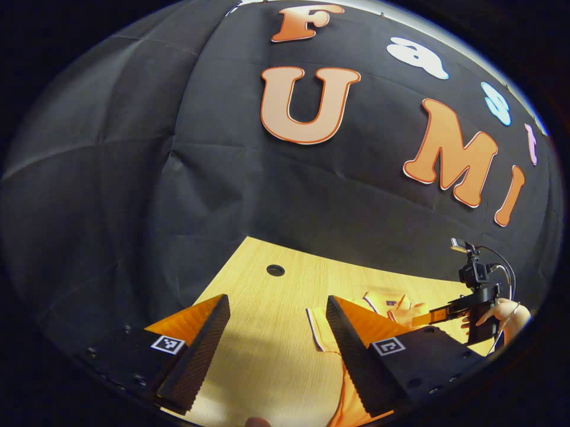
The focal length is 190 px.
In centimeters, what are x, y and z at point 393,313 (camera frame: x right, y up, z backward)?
(31.1, -31.6, -40.0)

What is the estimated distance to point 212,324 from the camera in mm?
98

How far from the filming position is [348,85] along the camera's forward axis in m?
0.407

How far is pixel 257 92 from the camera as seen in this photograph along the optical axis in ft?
1.660

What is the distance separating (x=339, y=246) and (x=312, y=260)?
0.390 feet

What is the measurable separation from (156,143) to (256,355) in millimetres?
679

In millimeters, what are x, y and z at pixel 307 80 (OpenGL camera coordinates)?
(74, 465, -447)

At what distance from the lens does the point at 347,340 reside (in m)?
0.088

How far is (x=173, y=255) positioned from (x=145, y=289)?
0.222 meters

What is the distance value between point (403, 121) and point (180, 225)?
0.831 metres

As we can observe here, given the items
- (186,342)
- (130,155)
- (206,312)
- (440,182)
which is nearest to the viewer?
(186,342)

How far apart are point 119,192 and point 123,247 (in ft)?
0.682

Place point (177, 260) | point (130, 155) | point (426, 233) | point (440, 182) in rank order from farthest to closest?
point (177, 260) > point (426, 233) > point (440, 182) > point (130, 155)

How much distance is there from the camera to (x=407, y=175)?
19.11 inches

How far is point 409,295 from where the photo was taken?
49.5 centimetres

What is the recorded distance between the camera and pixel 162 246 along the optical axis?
0.602 meters

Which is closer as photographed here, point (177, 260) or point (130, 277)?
point (130, 277)

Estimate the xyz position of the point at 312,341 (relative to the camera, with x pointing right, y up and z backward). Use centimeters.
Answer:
(6.0, -31.2, -31.7)

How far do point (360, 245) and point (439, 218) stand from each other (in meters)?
0.319

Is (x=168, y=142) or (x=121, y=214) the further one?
(x=168, y=142)

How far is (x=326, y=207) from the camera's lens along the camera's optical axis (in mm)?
610

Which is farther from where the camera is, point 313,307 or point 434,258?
point 434,258

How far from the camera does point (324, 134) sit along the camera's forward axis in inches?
20.11
